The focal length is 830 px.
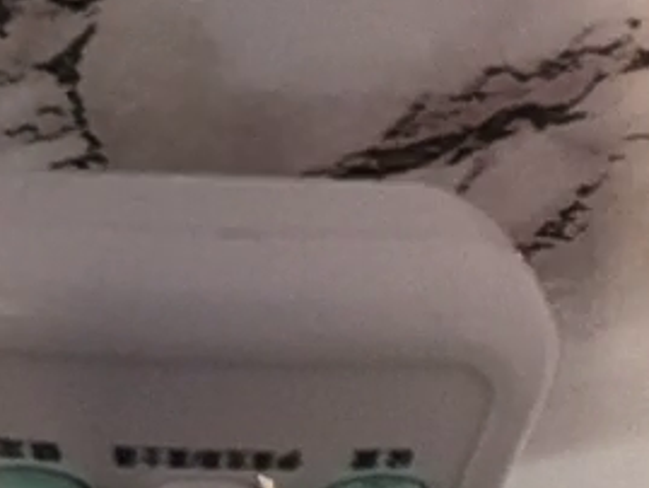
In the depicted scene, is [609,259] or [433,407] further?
[609,259]

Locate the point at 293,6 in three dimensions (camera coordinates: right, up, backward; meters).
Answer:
(-0.003, 0.023, -0.078)

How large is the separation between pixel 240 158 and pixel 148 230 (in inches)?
1.36

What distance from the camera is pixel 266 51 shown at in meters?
0.080

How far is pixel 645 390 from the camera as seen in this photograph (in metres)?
0.103

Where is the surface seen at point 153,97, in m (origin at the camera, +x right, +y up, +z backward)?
(-0.017, 0.015, -0.083)

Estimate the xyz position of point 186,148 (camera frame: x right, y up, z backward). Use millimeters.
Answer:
(-14, 10, -85)

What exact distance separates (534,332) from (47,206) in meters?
0.035

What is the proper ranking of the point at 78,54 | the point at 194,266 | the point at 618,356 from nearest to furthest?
the point at 194,266 < the point at 78,54 < the point at 618,356

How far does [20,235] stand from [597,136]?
0.061 m

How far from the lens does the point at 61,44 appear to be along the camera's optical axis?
0.079 meters

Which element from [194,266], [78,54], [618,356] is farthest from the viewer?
[618,356]

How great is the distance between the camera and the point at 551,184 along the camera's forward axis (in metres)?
0.089

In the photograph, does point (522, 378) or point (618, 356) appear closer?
point (522, 378)

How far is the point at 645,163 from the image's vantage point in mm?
88

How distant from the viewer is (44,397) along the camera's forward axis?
5.2cm

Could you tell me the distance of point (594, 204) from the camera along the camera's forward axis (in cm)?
9.0

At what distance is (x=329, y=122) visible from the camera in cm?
8.4

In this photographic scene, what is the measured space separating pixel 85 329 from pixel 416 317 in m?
0.021

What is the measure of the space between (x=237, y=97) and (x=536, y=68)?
31 millimetres

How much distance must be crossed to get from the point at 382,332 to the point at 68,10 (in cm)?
4.7

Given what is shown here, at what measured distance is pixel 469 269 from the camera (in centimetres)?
5.6

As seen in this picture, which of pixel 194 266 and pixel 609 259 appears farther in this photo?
pixel 609 259
